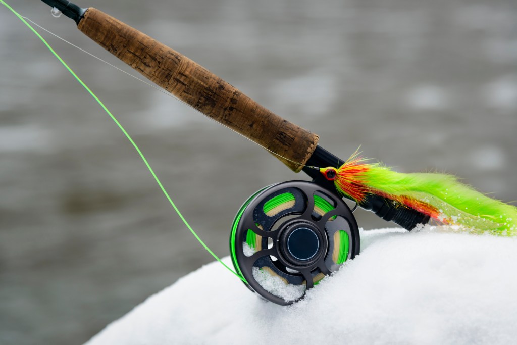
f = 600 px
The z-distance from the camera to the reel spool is 390 mm.
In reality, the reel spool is 83 mm wide.
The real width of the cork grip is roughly 24 mm.
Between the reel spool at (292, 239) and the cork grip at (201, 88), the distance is 115 mm.
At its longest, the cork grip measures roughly 175 mm.
